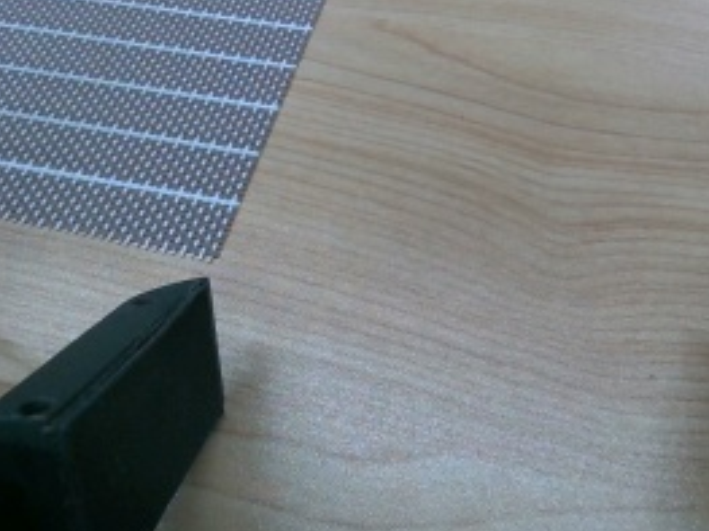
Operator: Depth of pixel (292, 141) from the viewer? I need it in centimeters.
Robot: 12.7
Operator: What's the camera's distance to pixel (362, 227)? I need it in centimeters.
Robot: 11.6
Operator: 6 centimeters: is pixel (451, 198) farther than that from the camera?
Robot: Yes.
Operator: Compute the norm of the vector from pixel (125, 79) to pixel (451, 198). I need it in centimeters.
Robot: 8.0
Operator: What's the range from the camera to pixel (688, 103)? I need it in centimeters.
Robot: 12.1
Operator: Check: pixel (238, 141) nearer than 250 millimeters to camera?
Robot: Yes.
